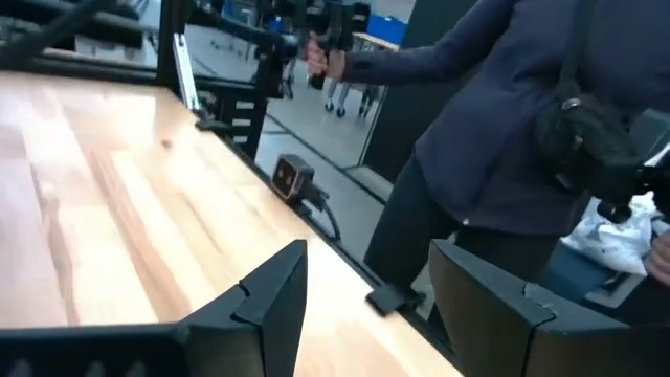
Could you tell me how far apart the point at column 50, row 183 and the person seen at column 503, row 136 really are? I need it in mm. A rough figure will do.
597 millimetres.
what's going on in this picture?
a black gripper is over the edge of a light wooden table while a person in dark clothes stands beside it with a hand on some black equipment.
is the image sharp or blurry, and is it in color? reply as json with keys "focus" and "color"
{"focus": "somewhat blurry", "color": true}
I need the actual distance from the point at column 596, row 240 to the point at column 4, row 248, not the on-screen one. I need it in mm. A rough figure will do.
1543 millimetres.
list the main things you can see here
wooden tabletop, black gripper fingers, person, small boxy device with a cable, chairs
